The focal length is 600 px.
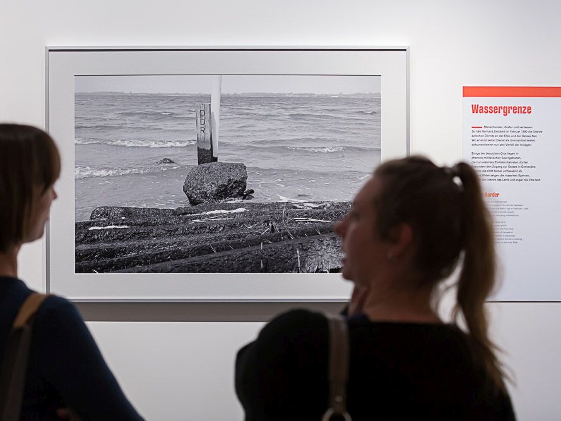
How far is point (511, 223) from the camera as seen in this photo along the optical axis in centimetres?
257

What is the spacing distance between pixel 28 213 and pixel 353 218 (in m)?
0.57

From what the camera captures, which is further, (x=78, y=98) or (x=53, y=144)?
(x=78, y=98)

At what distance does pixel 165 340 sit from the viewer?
2545 mm

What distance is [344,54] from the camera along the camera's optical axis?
2522 mm

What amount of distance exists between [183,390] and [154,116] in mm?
1174

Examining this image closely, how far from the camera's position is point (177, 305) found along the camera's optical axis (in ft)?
8.33

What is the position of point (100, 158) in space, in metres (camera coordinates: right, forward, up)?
(-0.76, 2.51, 0.22)

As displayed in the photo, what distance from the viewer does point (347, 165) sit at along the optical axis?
2.52m

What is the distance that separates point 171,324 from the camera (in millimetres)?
2540

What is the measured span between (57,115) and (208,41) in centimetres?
71

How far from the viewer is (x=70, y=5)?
2.53 m

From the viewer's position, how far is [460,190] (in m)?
1.01

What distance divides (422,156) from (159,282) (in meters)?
1.70

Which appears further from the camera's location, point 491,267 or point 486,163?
point 486,163

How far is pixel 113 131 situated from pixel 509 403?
6.45 ft

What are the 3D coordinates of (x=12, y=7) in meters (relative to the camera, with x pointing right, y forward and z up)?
(-1.15, 2.53, 0.87)

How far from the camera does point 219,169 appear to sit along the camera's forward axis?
8.27 ft

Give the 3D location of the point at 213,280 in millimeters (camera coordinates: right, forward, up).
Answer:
(-283, 2517, -296)

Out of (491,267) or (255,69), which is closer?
(491,267)

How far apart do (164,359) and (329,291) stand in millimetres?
761
